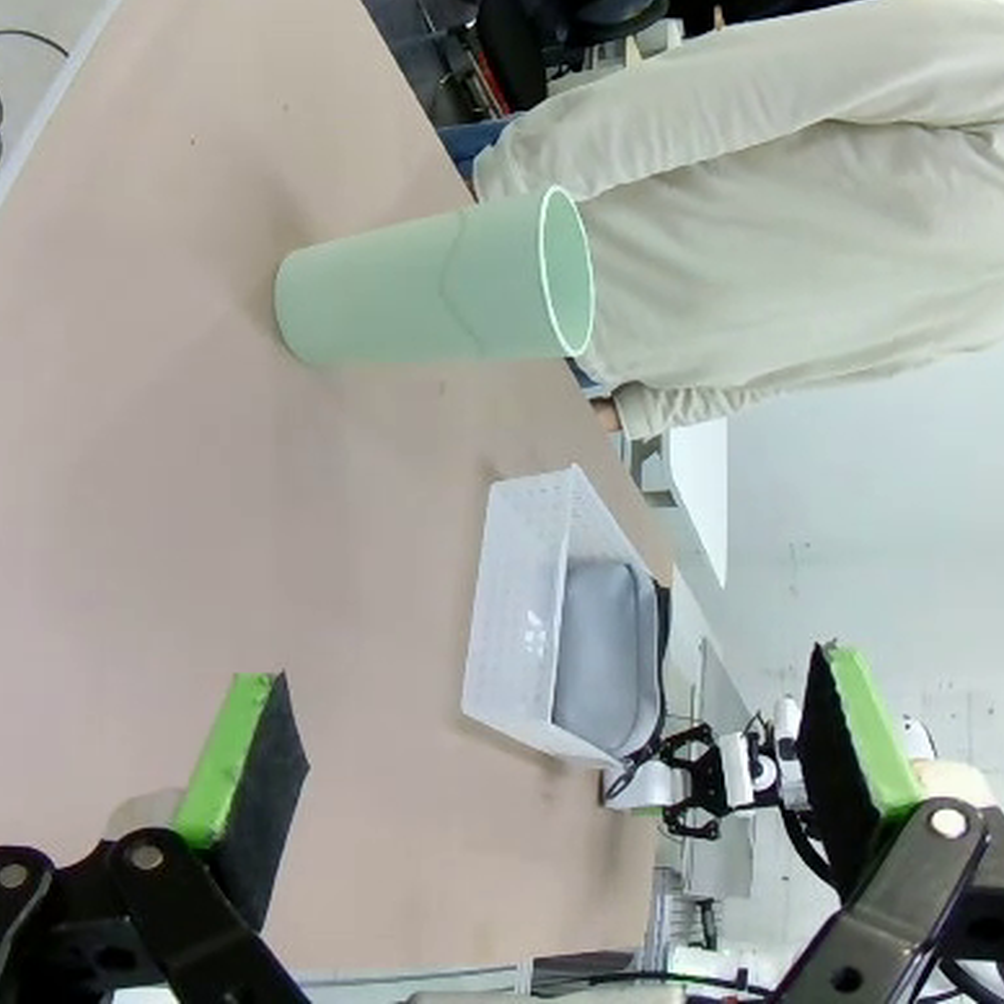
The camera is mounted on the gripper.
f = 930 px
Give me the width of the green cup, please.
3.0in
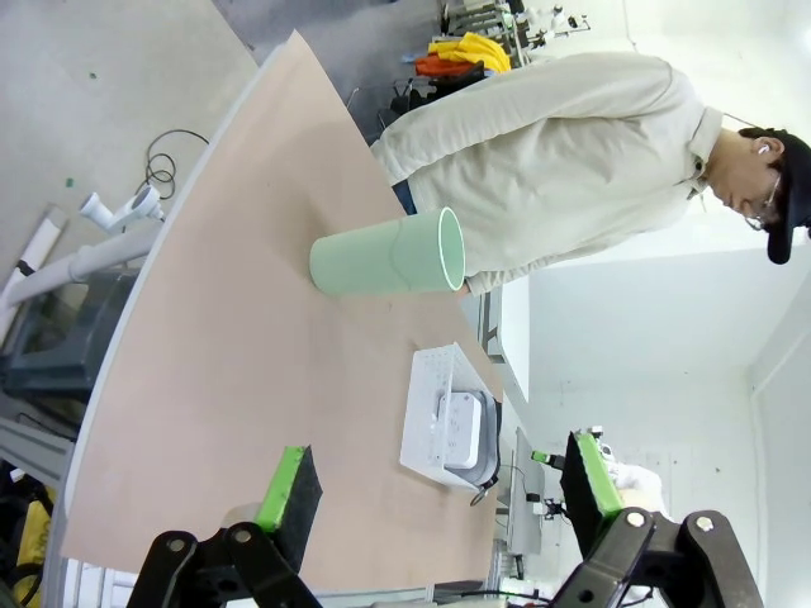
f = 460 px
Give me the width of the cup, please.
3.0in
